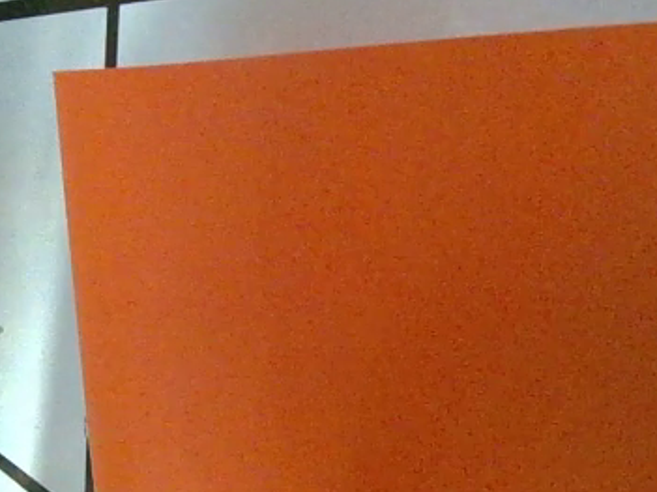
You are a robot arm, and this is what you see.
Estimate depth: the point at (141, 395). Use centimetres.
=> 11.0cm
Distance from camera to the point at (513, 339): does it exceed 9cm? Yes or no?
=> No
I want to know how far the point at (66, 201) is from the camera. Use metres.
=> 0.114m
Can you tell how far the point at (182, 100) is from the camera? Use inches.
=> 3.8in
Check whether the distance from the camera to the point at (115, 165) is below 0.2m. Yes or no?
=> Yes
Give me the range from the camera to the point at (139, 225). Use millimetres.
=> 104mm
